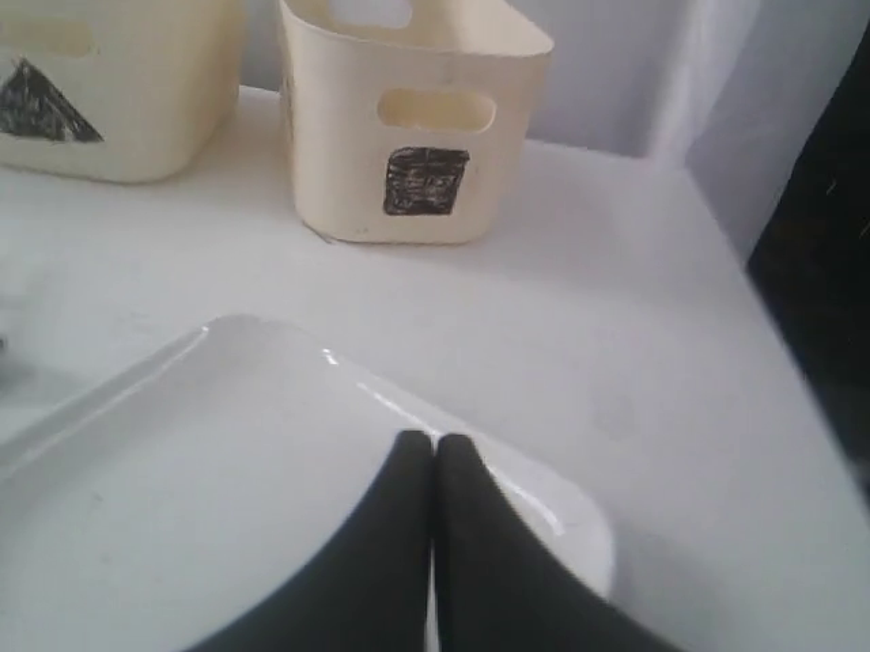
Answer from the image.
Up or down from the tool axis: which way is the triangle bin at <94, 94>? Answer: up
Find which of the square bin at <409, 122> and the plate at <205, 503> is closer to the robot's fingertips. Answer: plate
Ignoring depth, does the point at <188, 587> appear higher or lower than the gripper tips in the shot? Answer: lower
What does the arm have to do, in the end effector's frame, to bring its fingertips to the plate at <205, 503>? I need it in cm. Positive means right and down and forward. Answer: (-10.3, 12.0, 15.4)
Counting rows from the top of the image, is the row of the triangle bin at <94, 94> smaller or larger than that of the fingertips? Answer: smaller
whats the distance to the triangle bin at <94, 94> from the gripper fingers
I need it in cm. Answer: 44.4
